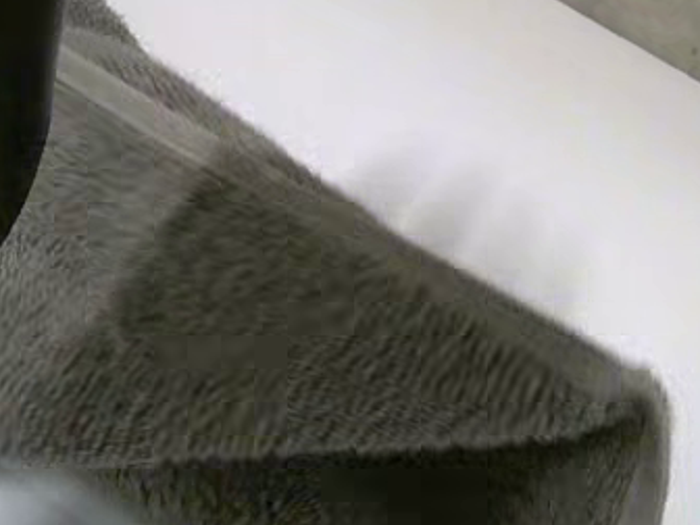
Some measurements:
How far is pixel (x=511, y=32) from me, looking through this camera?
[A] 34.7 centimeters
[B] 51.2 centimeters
B
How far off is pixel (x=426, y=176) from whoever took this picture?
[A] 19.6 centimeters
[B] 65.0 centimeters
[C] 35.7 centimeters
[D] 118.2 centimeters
C
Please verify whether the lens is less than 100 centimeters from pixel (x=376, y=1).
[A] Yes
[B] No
A
